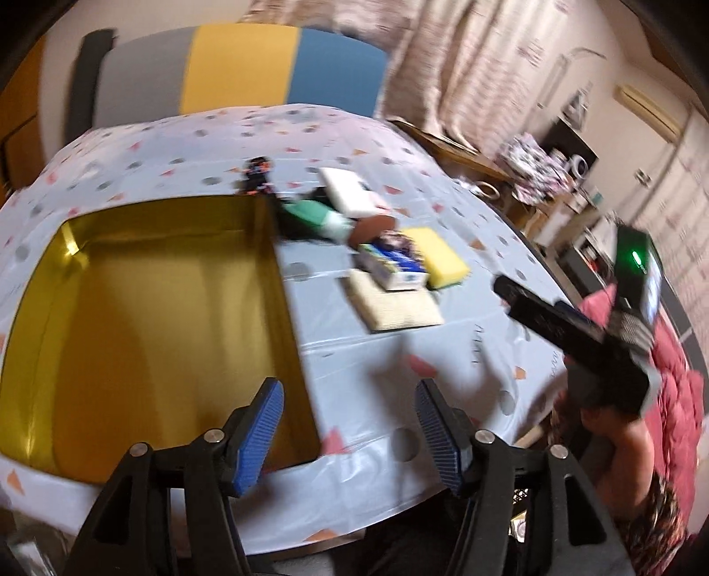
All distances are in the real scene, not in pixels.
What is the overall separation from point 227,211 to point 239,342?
157 millimetres

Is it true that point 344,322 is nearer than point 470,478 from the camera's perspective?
No

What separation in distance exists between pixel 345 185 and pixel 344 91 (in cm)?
77.3

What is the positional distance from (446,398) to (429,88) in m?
1.233

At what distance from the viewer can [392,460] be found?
0.201 metres

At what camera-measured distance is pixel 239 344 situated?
22.3 centimetres

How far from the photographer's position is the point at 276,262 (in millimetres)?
225

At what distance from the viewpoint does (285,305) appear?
20.4 centimetres

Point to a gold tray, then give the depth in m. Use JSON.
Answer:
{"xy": [146, 332], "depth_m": 0.196}

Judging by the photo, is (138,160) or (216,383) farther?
(138,160)

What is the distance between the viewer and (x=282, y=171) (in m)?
0.448

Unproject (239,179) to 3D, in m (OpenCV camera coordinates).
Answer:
(-0.182, -0.217, 0.391)

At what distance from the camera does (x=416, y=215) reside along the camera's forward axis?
46.9 centimetres

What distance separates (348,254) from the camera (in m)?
0.348

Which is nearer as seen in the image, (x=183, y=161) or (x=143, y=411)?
(x=143, y=411)

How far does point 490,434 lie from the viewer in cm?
7.3

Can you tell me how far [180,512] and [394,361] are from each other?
0.773 feet

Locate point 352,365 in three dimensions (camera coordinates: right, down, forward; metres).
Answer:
(0.003, 0.052, 0.247)
